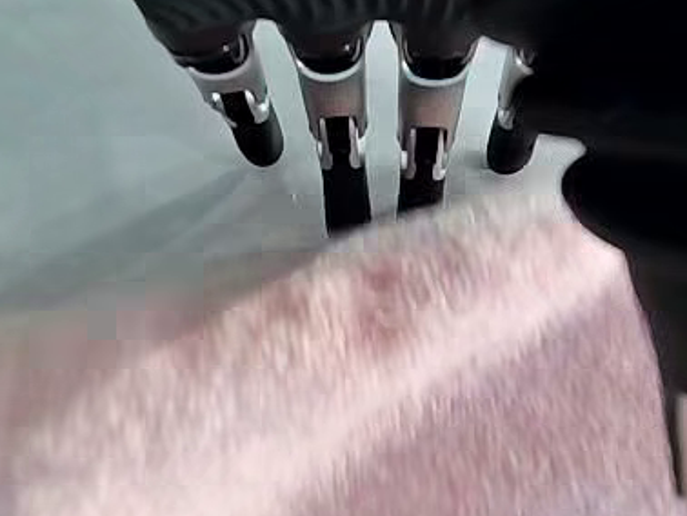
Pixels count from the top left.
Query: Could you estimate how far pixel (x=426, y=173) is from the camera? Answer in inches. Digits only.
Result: 5.5
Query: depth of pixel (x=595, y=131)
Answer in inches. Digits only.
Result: 2.3
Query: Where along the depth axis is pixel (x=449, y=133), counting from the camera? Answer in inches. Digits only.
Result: 5.3
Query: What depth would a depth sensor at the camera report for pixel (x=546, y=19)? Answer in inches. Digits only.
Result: 2.1
